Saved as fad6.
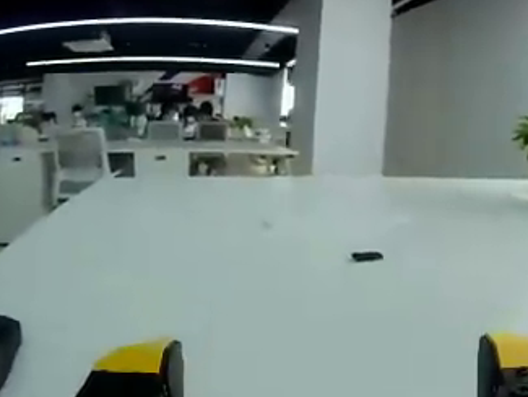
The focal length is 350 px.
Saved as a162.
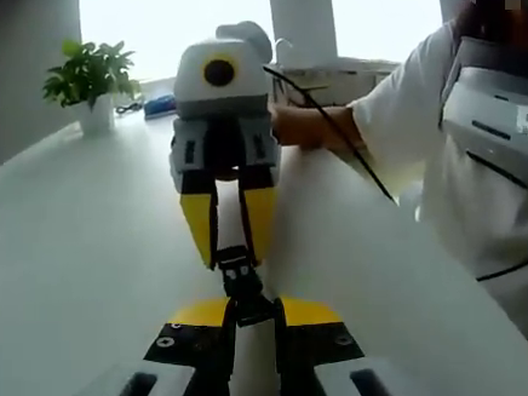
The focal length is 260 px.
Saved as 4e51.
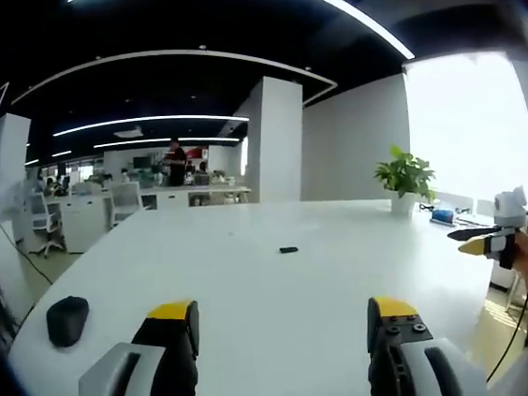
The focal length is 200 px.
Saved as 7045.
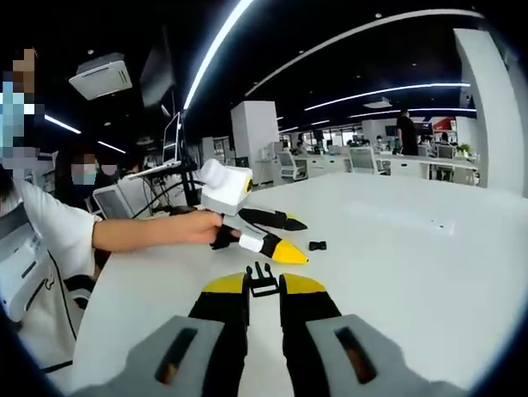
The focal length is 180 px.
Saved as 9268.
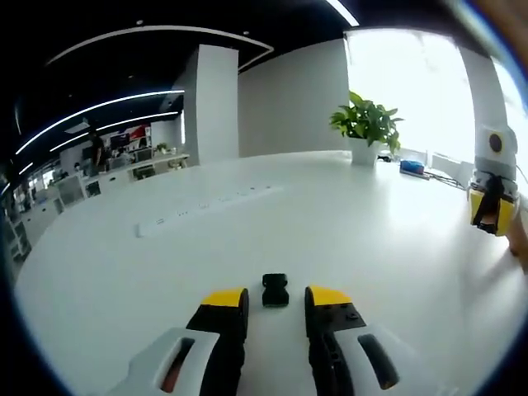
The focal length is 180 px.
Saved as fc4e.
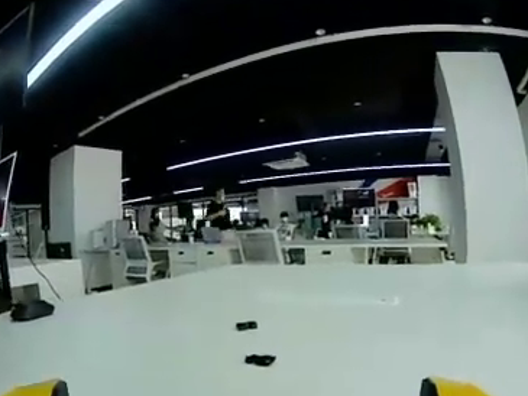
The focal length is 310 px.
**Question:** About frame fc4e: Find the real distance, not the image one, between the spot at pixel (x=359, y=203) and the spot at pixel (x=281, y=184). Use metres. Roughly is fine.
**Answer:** 1.5 meters

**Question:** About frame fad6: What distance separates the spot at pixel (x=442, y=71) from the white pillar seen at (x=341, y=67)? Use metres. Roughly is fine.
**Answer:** 1.2 meters

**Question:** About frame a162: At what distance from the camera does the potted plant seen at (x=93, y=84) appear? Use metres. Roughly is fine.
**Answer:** 0.7 meters

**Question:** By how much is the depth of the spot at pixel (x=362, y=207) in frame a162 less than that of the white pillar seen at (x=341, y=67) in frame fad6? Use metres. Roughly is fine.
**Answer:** 3.4 meters

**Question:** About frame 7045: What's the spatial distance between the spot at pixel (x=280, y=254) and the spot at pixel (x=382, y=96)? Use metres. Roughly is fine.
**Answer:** 6.1 meters

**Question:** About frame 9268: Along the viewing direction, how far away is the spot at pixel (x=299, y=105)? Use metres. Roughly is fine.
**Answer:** 2.6 meters

